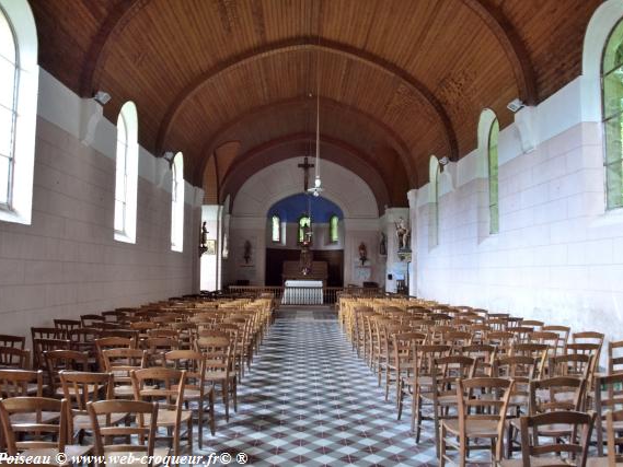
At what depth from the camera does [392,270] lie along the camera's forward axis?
24.3 metres

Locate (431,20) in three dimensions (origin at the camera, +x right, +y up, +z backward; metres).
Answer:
(2.64, 4.68, -11.27)

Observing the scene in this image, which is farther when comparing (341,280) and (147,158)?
(341,280)

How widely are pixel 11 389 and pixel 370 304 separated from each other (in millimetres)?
8540

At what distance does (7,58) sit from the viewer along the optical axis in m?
7.65

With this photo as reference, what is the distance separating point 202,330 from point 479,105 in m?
9.44

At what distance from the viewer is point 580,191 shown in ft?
26.9

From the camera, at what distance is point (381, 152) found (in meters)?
23.5

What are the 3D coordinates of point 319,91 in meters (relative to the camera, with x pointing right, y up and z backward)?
(0.27, 4.98, -18.11)

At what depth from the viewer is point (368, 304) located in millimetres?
12620

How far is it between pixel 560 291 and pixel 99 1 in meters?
9.21

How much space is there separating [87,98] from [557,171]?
8515 millimetres

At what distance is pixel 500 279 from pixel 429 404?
18.3 ft

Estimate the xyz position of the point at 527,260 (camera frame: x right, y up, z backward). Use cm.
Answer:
(425, -54, -1009)

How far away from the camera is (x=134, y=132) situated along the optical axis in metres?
12.6

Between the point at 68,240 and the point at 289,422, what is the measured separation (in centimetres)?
558

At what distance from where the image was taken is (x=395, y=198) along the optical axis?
2470 cm

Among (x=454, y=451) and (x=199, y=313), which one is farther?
(x=199, y=313)

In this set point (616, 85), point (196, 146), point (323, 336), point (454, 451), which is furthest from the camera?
point (196, 146)

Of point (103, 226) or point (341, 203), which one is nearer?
point (103, 226)

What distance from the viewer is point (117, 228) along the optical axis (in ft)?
39.9

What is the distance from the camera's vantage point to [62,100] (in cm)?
886

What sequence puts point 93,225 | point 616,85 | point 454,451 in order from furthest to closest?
1. point 93,225
2. point 616,85
3. point 454,451
